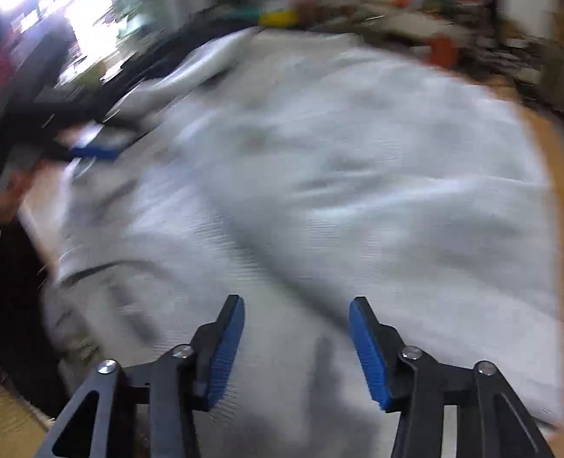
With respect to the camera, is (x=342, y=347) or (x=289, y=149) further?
(x=289, y=149)

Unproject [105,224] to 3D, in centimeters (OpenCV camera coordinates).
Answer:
(-18.7, -0.5, 23.3)

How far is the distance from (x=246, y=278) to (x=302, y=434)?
108 mm

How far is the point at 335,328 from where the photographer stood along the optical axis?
0.148 metres

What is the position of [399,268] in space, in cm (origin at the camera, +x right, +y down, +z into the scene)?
(7.5, 2.6, 15.6)

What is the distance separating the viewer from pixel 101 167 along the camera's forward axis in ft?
0.962

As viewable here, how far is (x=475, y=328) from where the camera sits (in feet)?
0.416

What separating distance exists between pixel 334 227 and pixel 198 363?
0.132 m

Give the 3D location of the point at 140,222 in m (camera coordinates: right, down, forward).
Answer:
(-0.135, -0.006, 0.225)

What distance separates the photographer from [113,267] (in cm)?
19.8

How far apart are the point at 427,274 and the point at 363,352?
0.309 ft

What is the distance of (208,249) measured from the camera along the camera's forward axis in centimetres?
19.5

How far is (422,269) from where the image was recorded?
0.506 feet

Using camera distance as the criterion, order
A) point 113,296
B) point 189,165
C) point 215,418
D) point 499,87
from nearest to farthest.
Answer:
point 215,418 → point 113,296 → point 189,165 → point 499,87

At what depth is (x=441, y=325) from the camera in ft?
0.434

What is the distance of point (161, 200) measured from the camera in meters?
0.238

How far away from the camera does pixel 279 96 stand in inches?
12.00

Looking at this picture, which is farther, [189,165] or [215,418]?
[189,165]

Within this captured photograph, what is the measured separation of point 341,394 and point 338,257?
0.283ft

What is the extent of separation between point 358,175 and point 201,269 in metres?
0.146

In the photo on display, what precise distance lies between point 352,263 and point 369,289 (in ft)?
0.067

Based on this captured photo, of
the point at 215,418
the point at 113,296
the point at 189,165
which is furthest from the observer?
the point at 189,165

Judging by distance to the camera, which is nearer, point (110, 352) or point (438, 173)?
point (110, 352)
